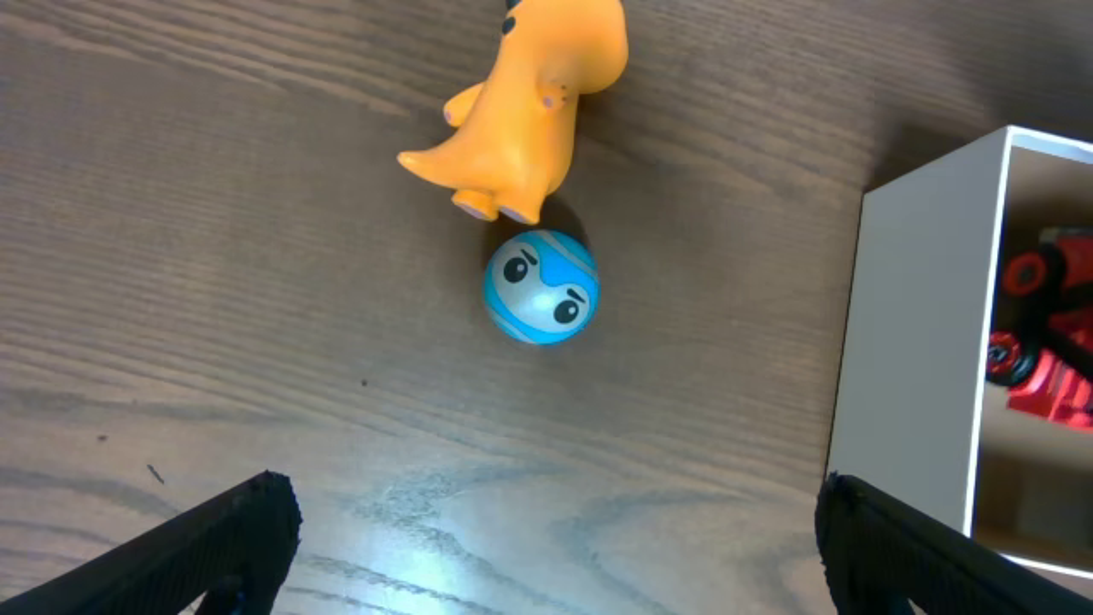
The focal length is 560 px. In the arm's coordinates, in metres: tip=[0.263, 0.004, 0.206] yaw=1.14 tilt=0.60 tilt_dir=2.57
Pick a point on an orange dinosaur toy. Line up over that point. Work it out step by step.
Orange dinosaur toy: at (502, 159)
Going straight down, the gripper lands at: (508, 422)
Offset right in the image ~ -0.007 m
Offset up in the image ~ 0.128 m
Image right, in the arm's axes = (cos(yaw), sin(yaw)) = (cos(1.14), sin(1.14)) = (0.418, 0.909)
Image up, in the arm's axes = (-sin(yaw), cos(yaw)) = (-0.909, 0.418)
Move = offset right * image right + offset up * image up = -0.007 * (0.418, 0.909) + 0.128 * (-0.909, 0.418) = (-0.119, 0.047) m
Goal = tip + move = (0.263, 0.004) + (-0.119, 0.047) = (0.144, 0.051) m
Distance to move = sqrt((-0.119)**2 + 0.047**2) = 0.128 m
Lined up to begin with (within 0.02 m)? 0.128 >= 0.02, so no
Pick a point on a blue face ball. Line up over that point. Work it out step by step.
Blue face ball: at (540, 270)
Going straight down, the gripper lands at: (508, 422)
Offset right in the image ~ 0.011 m
Offset up in the image ~ 0.073 m
Image right, in the arm's axes = (cos(yaw), sin(yaw)) = (cos(1.14), sin(1.14)) = (0.418, 0.909)
Image up, in the arm's axes = (-sin(yaw), cos(yaw)) = (-0.909, 0.418)
Move = offset right * image right + offset up * image up = 0.011 * (0.418, 0.909) + 0.073 * (-0.909, 0.418) = (-0.062, 0.041) m
Goal = tip + move = (0.263, 0.004) + (-0.062, 0.041) = (0.201, 0.045) m
Distance to move = sqrt((-0.062)**2 + 0.041**2) = 0.074 m
Lined up to begin with (within 0.02 m)? 0.074 >= 0.02, so no
